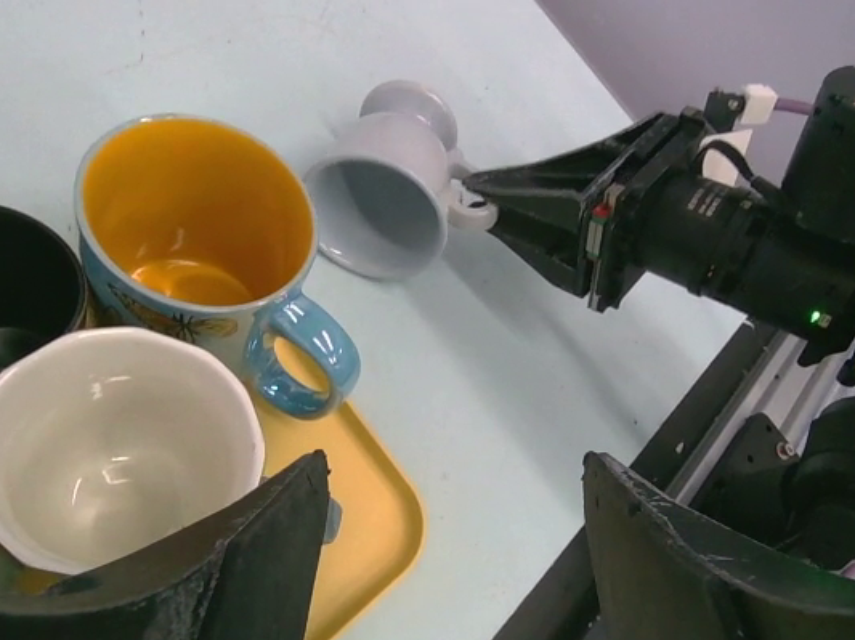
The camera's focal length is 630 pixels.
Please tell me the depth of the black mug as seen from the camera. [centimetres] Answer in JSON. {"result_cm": 25.5}
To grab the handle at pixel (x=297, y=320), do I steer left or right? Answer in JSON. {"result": "left"}
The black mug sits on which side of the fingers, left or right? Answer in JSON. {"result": "left"}
